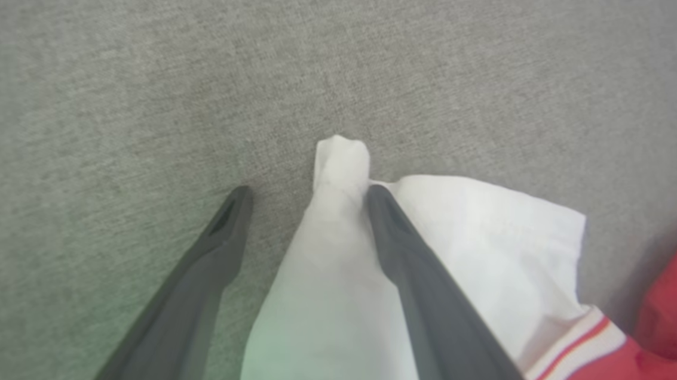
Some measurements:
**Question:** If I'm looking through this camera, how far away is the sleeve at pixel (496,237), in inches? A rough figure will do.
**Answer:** 5 inches or so.

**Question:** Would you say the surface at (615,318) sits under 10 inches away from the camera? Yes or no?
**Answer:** yes

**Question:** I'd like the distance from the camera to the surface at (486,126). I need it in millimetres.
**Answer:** About 129 millimetres.

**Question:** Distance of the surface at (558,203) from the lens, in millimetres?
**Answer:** That's 140 millimetres.

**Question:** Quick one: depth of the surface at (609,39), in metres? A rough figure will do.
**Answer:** It's 0.15 metres away.

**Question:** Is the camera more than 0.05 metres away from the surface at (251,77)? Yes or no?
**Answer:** yes

